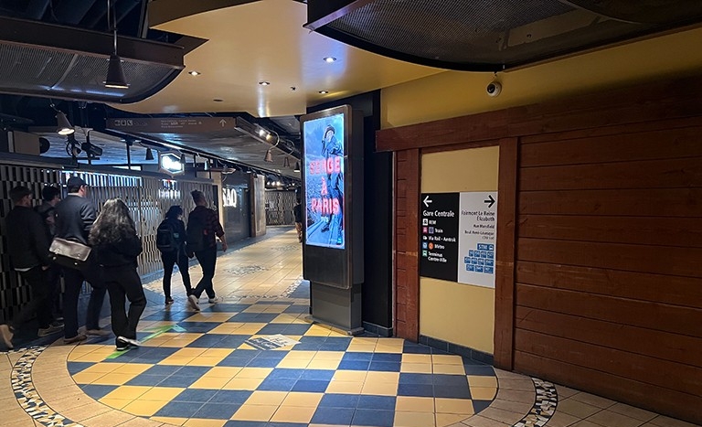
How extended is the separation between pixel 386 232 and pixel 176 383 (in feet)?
8.49

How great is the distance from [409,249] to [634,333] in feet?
7.08

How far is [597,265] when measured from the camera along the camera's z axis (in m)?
3.15

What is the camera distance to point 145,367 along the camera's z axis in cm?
387

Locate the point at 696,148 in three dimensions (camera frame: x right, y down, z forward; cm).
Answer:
(233, -44, 270)

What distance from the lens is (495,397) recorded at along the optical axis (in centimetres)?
322

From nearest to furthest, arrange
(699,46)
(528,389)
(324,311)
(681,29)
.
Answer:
(681,29)
(699,46)
(528,389)
(324,311)

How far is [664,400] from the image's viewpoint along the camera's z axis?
288 centimetres

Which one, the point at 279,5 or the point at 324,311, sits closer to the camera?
the point at 279,5

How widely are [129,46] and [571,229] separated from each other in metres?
3.86

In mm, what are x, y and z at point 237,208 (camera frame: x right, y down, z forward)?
(-4433, -214, 15617)

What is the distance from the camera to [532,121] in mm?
3404

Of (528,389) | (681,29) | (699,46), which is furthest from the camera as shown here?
(528,389)

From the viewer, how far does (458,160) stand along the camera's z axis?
159 inches

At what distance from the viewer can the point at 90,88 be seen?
3.82 metres

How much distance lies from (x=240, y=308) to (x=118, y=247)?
7.29 feet

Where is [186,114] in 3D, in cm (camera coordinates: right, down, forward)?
(-281, -169, 688)

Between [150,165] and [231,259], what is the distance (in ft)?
16.4

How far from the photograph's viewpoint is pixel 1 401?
10.6 feet

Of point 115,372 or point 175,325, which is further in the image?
point 175,325

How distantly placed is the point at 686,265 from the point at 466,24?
223 cm

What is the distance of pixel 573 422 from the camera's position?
2824 mm
